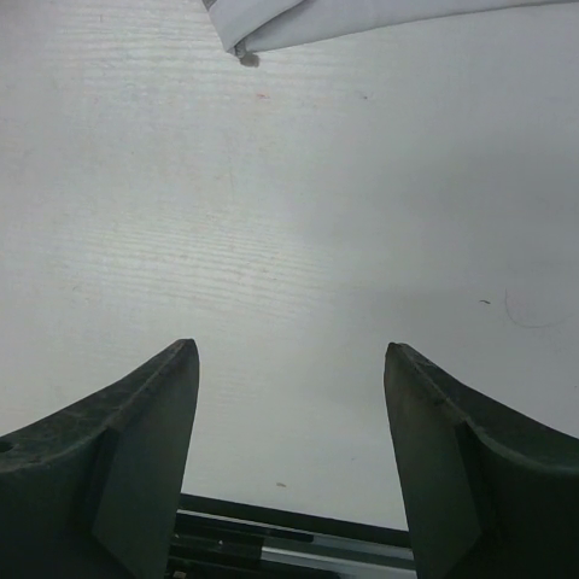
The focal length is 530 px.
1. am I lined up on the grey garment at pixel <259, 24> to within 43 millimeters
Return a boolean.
True
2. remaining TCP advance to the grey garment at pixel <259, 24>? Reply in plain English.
143 millimeters or so.
